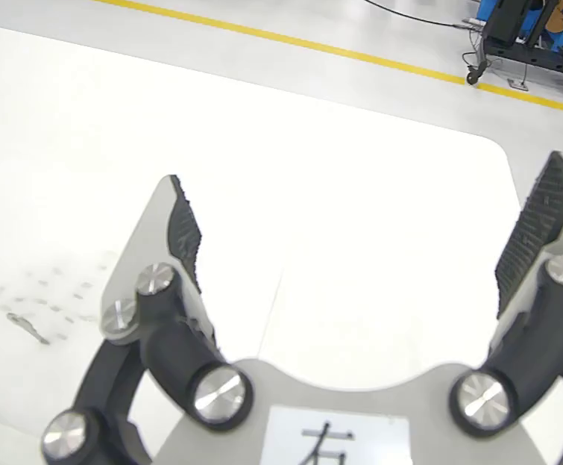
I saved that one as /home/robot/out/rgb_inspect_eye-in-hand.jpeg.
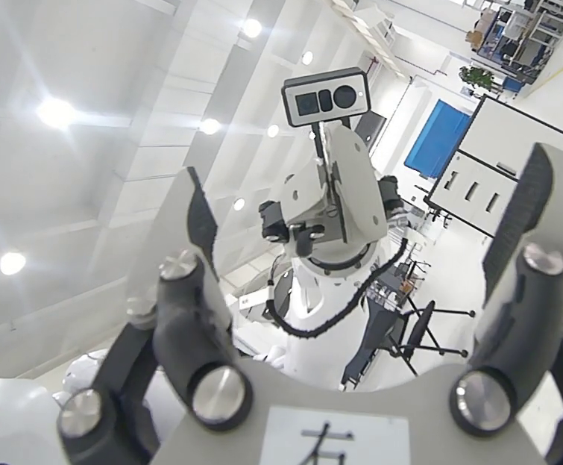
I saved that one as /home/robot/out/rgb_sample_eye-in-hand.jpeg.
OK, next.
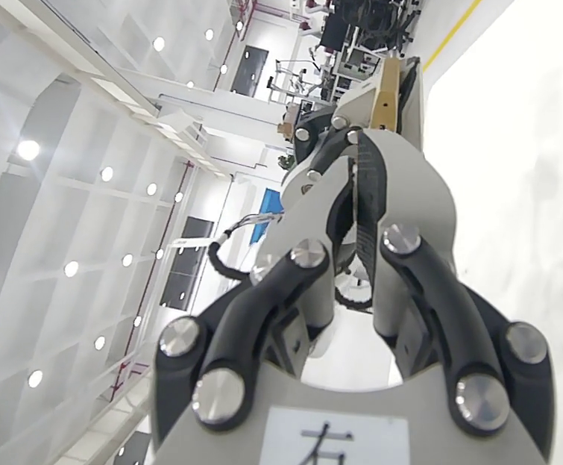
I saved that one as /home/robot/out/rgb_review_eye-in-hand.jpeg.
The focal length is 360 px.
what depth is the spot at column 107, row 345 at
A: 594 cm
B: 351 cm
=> A
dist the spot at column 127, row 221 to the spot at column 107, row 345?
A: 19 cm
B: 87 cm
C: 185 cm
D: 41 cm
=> C
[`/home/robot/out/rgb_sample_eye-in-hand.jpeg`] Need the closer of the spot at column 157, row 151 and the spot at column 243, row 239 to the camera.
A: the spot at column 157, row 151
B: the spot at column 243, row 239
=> A
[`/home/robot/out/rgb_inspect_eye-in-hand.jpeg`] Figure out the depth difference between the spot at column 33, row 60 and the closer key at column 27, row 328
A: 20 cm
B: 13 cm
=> A
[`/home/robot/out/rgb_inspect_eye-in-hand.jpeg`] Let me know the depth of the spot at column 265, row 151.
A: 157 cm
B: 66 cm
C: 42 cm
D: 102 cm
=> C
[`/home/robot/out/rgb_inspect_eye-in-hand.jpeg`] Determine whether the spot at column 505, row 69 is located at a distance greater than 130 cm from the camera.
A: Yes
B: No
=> A
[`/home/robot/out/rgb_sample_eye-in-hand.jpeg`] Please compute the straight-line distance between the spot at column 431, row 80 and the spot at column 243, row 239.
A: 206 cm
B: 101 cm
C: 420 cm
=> C
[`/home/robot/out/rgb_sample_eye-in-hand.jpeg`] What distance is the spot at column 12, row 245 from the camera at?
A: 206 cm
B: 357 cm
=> B
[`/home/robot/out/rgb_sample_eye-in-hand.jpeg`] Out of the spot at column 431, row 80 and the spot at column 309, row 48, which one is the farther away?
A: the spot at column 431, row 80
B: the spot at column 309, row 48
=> A
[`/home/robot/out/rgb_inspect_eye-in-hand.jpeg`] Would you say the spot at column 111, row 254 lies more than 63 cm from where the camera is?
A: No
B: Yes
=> A
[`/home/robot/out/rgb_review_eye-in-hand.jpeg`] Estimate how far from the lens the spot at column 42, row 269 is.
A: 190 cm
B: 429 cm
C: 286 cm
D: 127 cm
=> B
